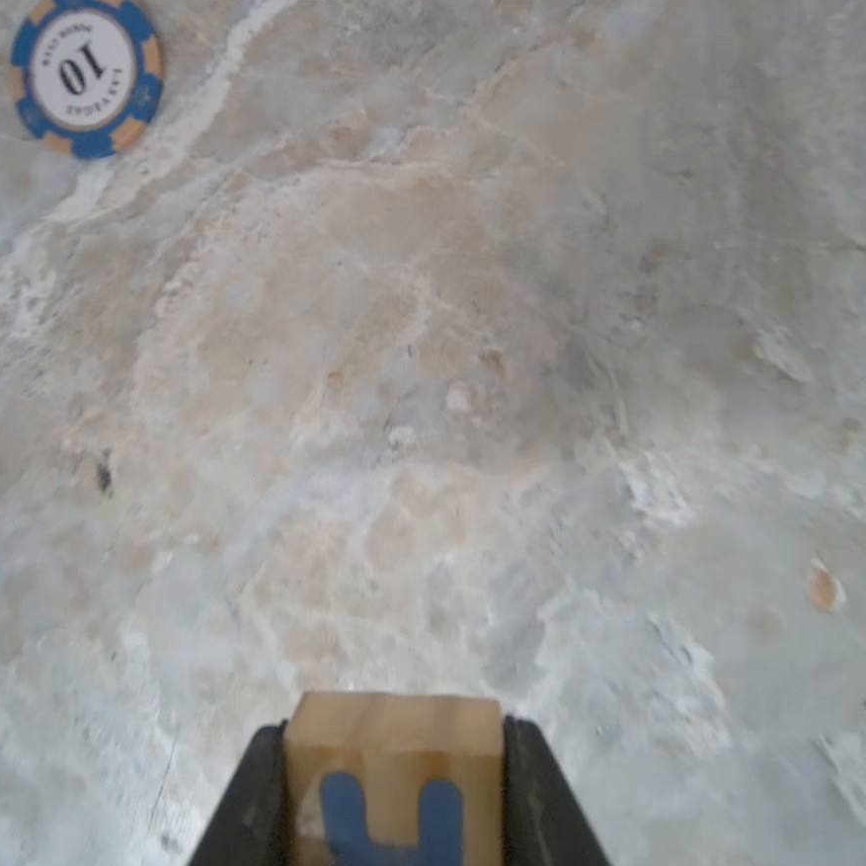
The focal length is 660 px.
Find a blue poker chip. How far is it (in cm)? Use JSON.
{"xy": [86, 56], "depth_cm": 16.7}
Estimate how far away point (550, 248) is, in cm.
15.8
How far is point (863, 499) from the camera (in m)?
0.15
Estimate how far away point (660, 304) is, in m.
0.16
